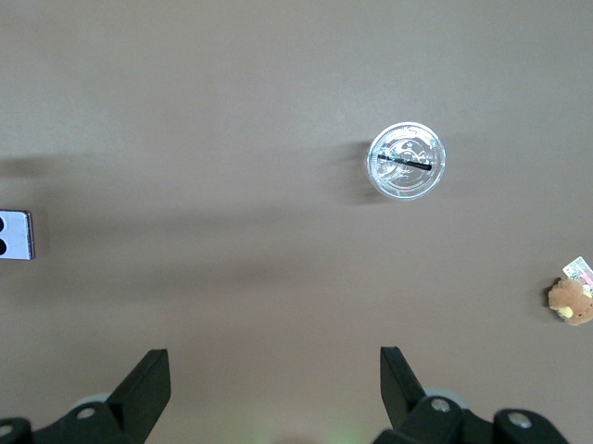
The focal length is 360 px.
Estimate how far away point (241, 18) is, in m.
0.553
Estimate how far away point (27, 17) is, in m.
0.563
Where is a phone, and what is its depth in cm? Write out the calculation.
Position in the image: (16, 236)
Edges: (17, 210), (17, 259)
Span in the image = 259 − 210 = 49 px
Actual span ≈ 8.8 cm
Depth = focal length × actual span ÷ span in the image = 360 × 8.8 ÷ 49 = 64.7 cm
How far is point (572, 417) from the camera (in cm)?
66.1
